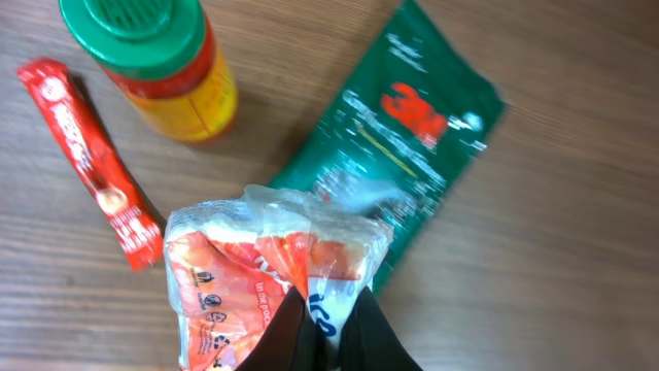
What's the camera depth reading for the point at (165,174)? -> 248 millimetres
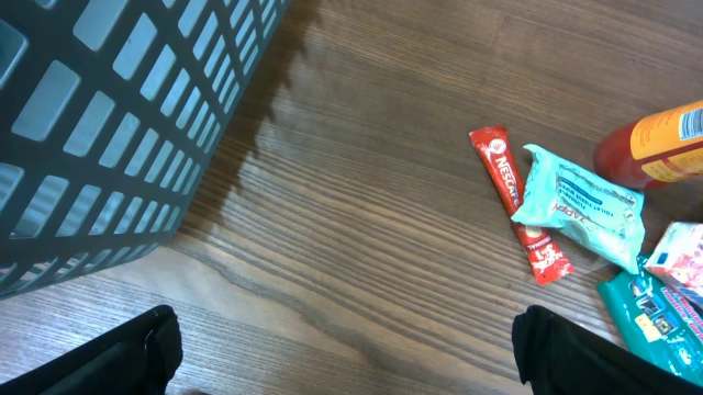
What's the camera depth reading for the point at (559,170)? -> 310 millimetres
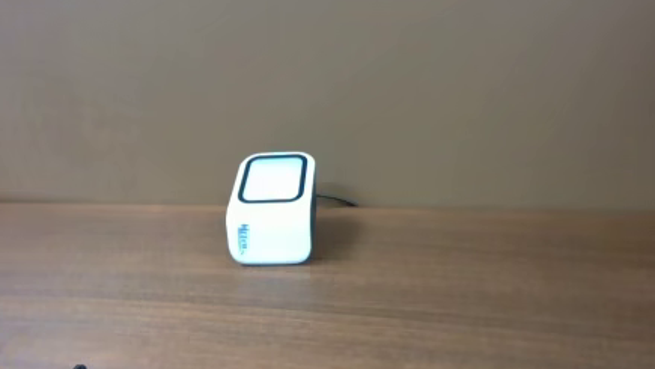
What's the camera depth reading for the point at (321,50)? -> 582 millimetres
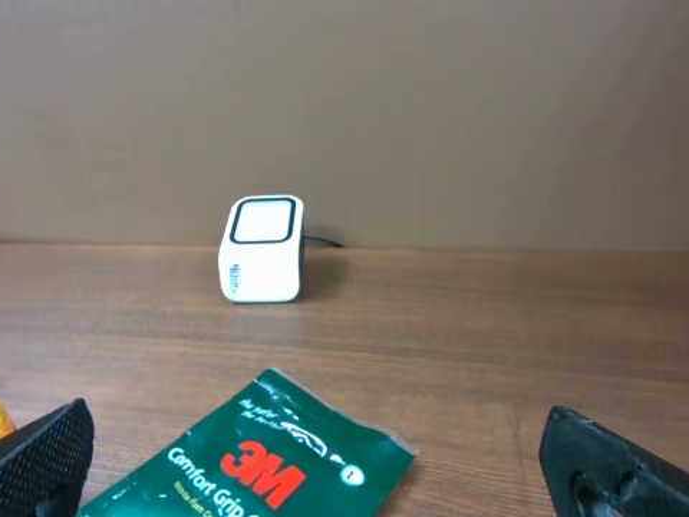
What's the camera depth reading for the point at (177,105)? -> 594 millimetres
